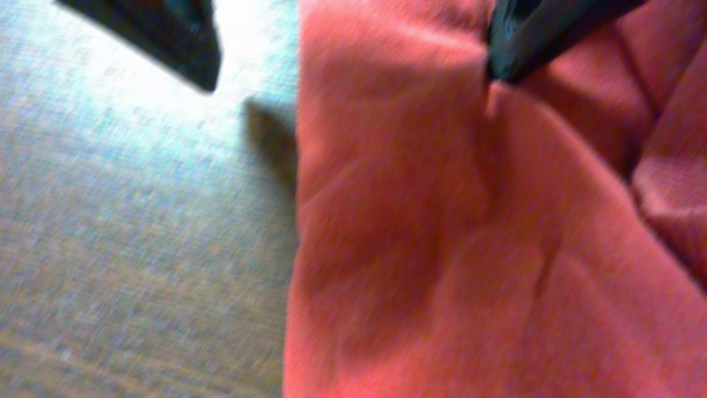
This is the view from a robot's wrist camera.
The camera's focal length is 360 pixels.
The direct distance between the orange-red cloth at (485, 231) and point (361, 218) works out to 0.027 m.
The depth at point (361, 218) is 0.080 m.
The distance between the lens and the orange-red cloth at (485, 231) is 0.079 m.
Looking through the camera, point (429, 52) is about 0.086 m away.
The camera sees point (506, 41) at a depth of 0.084 m.
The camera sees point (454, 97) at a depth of 0.083 m.
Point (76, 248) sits 0.096 m from the camera.
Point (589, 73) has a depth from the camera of 0.085 m.
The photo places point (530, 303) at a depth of 0.071 m.
